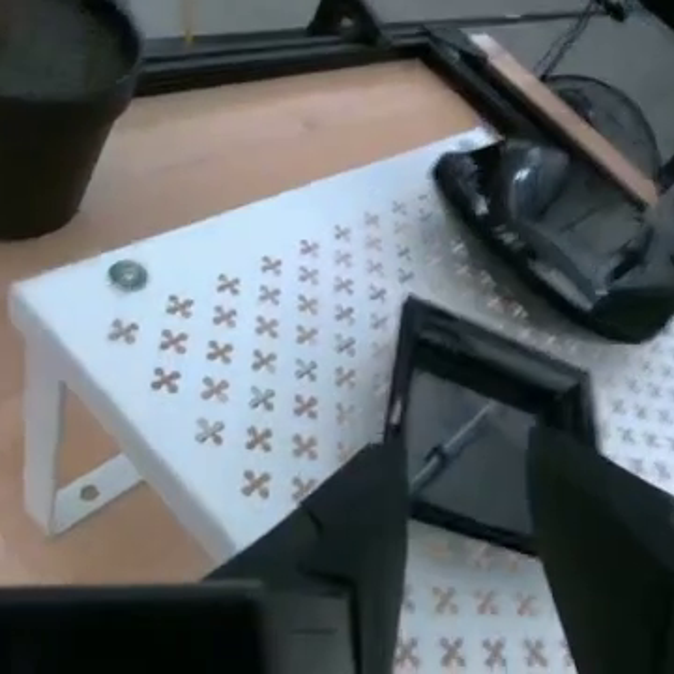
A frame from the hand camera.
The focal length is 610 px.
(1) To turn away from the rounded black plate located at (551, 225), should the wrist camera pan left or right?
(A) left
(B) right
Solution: (A)
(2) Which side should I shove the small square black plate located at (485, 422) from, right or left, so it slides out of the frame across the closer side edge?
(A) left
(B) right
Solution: (A)
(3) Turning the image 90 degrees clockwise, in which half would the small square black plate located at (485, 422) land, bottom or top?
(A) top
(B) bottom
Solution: (B)
